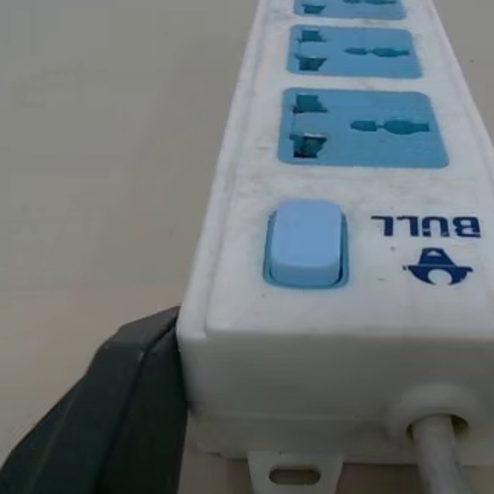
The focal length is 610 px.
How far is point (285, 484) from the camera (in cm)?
9.9
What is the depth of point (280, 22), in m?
0.16
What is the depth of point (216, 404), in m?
0.09
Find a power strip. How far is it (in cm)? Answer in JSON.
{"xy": [370, 297], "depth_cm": 8.4}
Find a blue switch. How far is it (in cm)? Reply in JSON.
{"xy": [306, 236], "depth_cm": 8.8}
